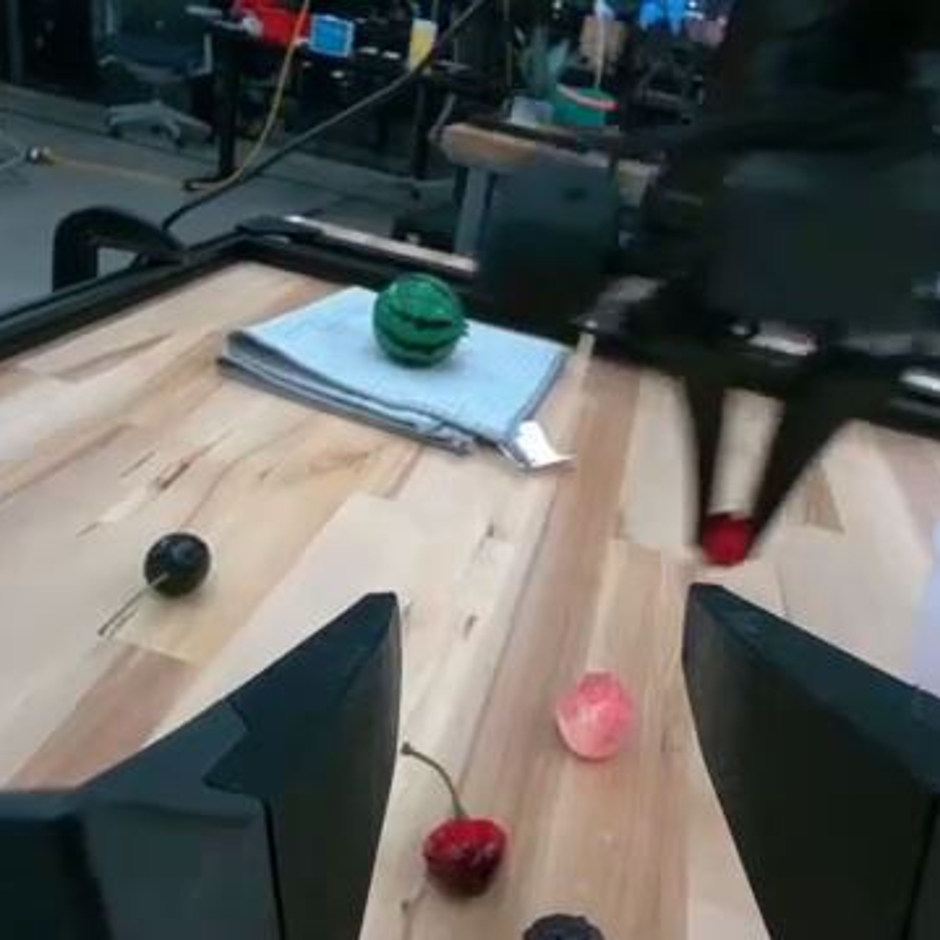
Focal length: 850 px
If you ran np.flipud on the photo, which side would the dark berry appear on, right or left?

Left

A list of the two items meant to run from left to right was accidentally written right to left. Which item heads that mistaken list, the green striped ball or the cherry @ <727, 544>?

The cherry

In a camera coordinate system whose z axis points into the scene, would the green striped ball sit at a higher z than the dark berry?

Yes

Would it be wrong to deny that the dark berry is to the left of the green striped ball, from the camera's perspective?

Yes

